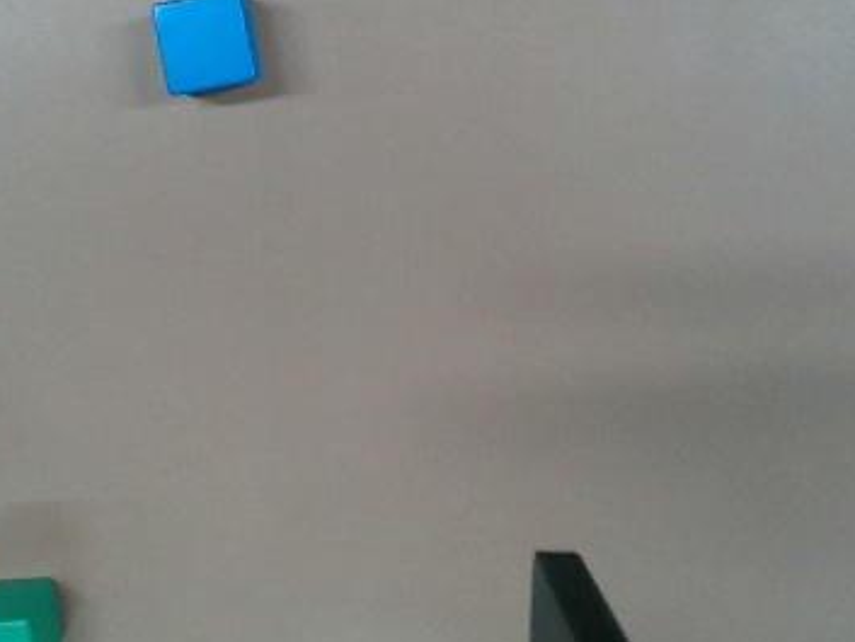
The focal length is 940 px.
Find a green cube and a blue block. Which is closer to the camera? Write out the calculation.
Green cube: at (23, 623), depth: about 56.6 cm
Blue block: at (207, 37), depth: about 50.2 cm
Comparison: 50.2 < 56.6
Closer to the camera: blue block
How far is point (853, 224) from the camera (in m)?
0.563
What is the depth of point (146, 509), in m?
0.599
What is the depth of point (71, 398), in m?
0.587
